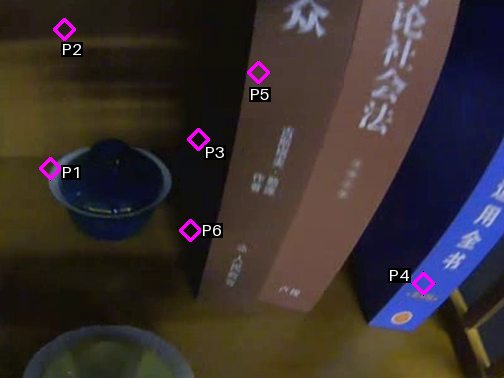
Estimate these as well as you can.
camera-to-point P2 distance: 25.8 cm
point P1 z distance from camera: 31.6 cm
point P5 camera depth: 15.1 cm
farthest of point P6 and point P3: Point P3
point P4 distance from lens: 22.5 cm
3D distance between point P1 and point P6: 13.6 cm
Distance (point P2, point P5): 18.7 cm
